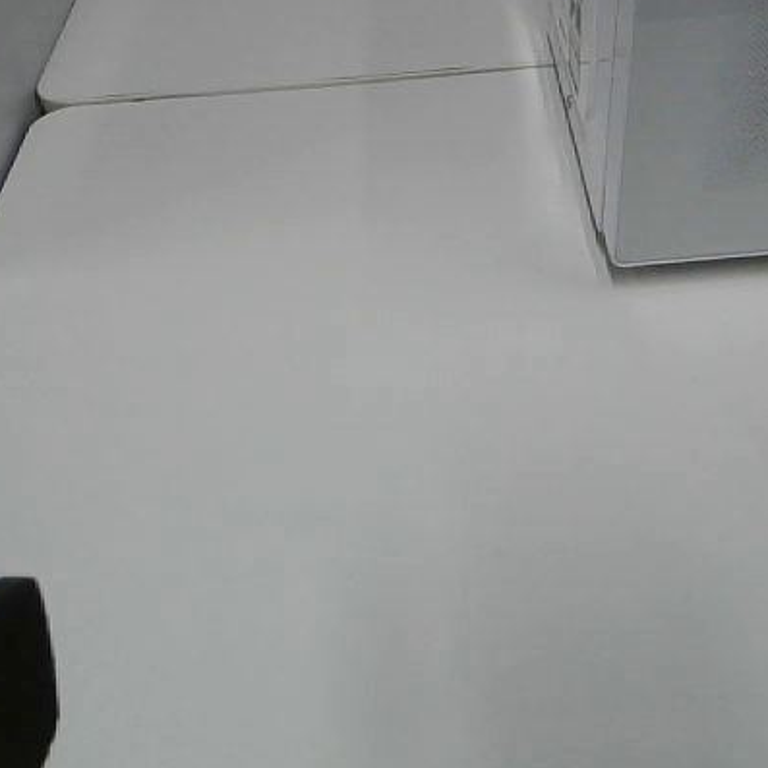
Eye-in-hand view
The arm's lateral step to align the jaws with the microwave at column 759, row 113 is 151 millimeters to the right.
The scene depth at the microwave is 434 millimeters.
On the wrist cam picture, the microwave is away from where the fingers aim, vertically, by 36 millimeters up.
